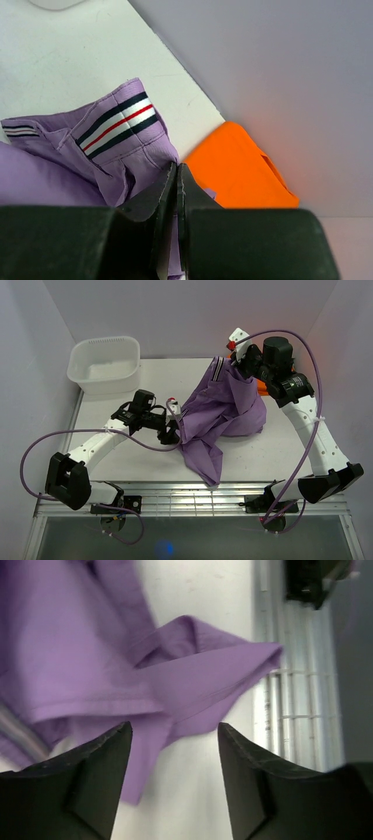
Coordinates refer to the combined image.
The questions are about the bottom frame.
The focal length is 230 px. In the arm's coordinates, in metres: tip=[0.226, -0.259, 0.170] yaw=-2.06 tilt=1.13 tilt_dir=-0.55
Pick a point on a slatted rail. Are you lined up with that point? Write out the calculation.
Slatted rail: at (298, 717)
Where the gripper would land if lowered vertically: (164, 743)
Gap right in the picture ≈ 0.195 m
Gap up in the picture ≈ 0.039 m
Picture right, in the arm's axes = (cos(yaw), sin(yaw)) = (cos(-2.06), sin(-2.06)) = (-0.470, -0.883)
Picture up, in the arm's axes = (-sin(yaw), cos(yaw)) = (0.883, -0.470)
Move = gap right × picture right + gap up × picture up = 0.195 × (-0.470, -0.883) + 0.039 × (0.883, -0.470) = (-0.057, -0.191) m
New position = tip + move = (0.226, -0.259) + (-0.057, -0.191) = (0.169, -0.450) m
Length of the move = √((-0.057)² + (-0.191)²) = 0.199 m
Lined up (within 0.02 m)? 0.199 ≥ 0.02, so no
